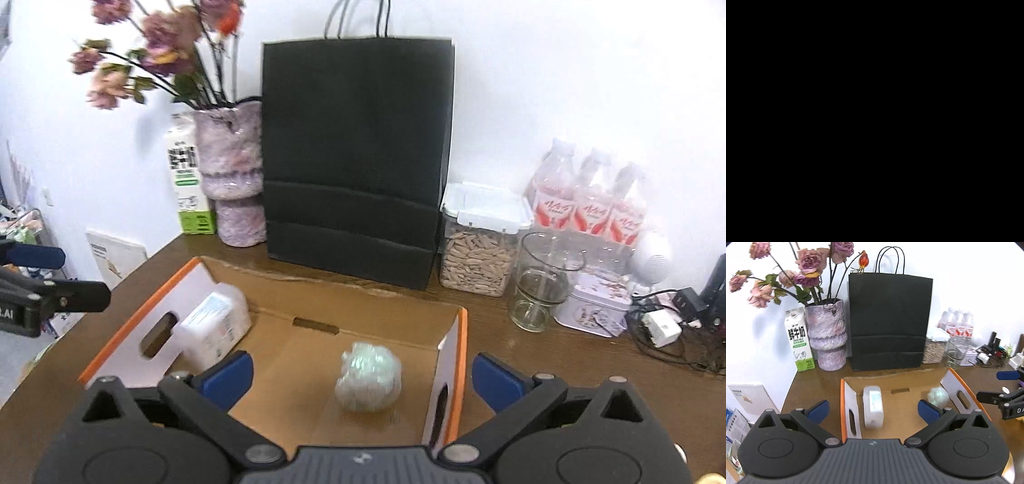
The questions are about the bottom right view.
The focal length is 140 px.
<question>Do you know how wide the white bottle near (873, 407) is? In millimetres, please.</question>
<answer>about 42 millimetres</answer>
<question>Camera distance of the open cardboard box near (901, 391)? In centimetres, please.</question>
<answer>about 40.8 centimetres</answer>
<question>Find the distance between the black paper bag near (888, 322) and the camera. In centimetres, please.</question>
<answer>about 41.7 centimetres</answer>
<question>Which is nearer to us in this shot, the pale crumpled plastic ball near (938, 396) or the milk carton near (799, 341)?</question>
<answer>the pale crumpled plastic ball</answer>
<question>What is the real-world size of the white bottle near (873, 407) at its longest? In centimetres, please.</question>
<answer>about 10.2 centimetres</answer>
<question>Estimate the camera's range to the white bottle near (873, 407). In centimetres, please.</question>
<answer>about 28.6 centimetres</answer>
